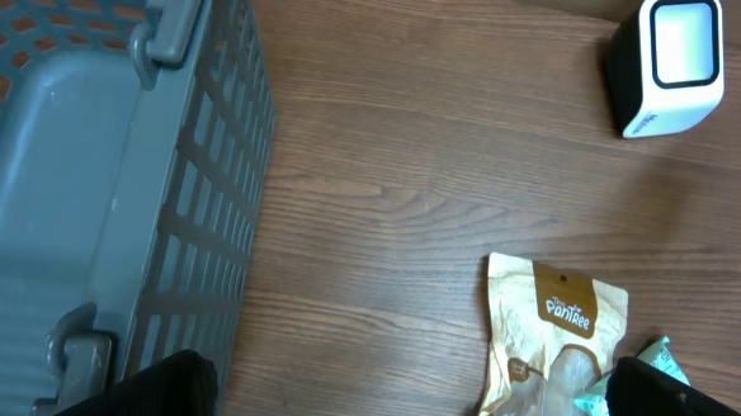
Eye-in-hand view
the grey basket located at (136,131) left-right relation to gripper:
Left
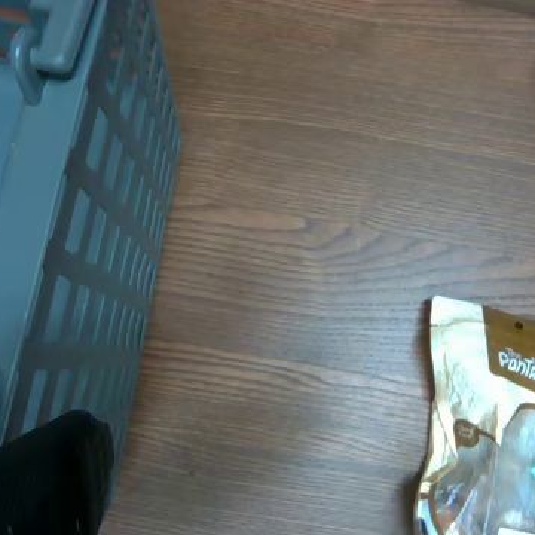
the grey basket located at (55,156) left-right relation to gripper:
Left
